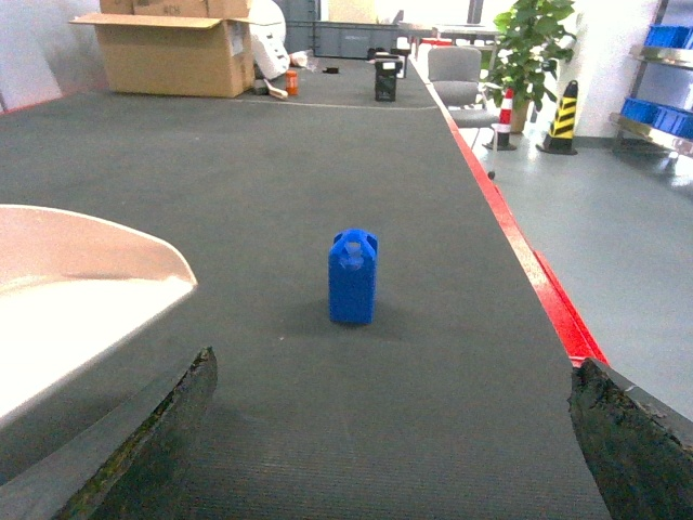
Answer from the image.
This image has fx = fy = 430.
Looking at this photo, what's the depth of the spot at (x=586, y=418), in inches?
=> Around 3.7 inches.
Say which is more distant from the camera: the spot at (x=117, y=242) or the spot at (x=593, y=349).
=> The spot at (x=593, y=349), by depth.
Which is farther out, the spot at (x=204, y=408) or the spot at (x=263, y=385)?
=> Looks like the spot at (x=263, y=385).
In terms of depth, which comes first from the camera: the spot at (x=158, y=249) or the spot at (x=277, y=100)?
=> The closer one is the spot at (x=158, y=249).
Please determine how far apart the spot at (x=204, y=408) and the spot at (x=263, y=385) are. In inches, please.
=> I'd say 11.7 inches.
